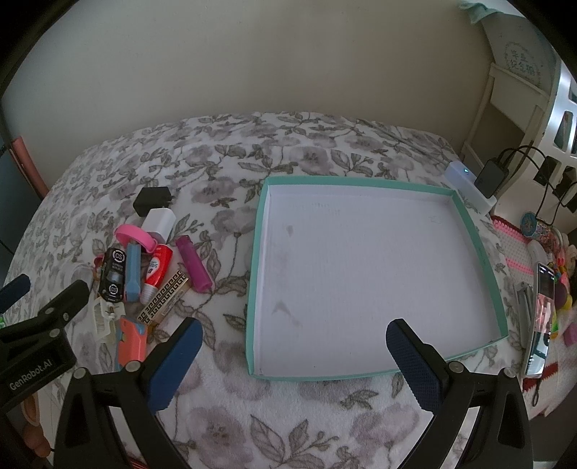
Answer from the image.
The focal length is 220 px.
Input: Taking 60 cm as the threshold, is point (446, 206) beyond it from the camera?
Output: no
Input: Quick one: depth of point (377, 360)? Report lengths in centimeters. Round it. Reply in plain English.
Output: 18 cm from the camera.
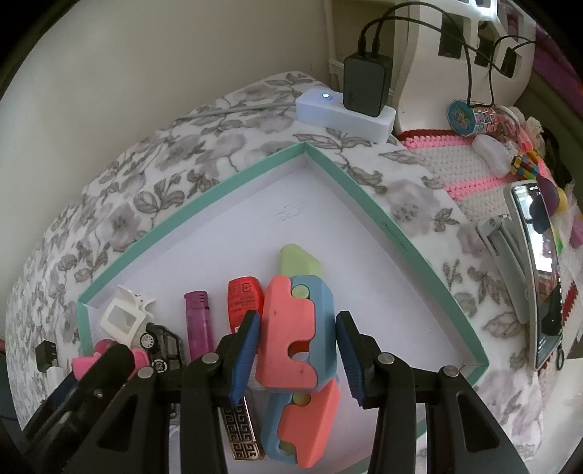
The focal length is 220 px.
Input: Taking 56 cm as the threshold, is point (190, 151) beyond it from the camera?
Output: no
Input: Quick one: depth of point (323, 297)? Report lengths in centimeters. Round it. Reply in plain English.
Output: 13 cm from the camera.
